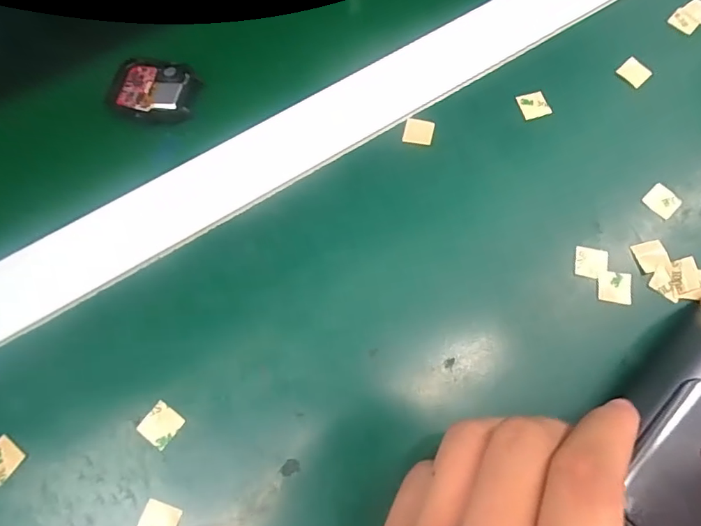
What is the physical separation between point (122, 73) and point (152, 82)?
0.060ft

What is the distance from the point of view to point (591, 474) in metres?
0.13

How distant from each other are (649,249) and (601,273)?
0.03 m

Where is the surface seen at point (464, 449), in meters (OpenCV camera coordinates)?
(0.038, 0.062, 0.157)

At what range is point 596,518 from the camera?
12.5 cm

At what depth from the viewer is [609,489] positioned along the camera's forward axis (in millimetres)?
129

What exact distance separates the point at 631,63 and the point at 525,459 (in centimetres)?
24.0

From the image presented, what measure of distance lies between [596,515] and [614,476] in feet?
0.04

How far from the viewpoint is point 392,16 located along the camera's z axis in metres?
0.76

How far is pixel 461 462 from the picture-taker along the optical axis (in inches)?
6.09

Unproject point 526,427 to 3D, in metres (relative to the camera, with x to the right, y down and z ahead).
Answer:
(0.055, 0.051, 0.148)

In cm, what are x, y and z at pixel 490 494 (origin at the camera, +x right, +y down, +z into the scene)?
(4.2, 6.9, 14.1)

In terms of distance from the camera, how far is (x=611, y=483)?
0.13 metres

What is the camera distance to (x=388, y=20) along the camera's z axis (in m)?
0.76

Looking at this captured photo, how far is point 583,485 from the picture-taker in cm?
13.0

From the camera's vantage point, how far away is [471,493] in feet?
0.48

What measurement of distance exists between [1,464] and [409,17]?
76.8 cm
